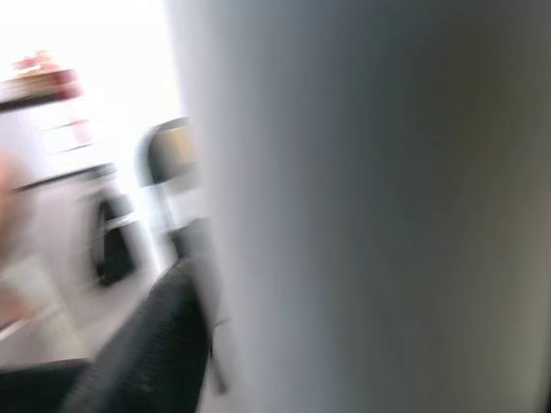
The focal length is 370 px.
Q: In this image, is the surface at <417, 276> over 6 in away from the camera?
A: no
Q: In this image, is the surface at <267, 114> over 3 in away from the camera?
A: no
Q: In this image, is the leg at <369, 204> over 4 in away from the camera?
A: no
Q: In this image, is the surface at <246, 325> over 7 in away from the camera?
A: no
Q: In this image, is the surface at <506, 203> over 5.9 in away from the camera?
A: no
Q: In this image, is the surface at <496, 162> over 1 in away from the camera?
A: yes
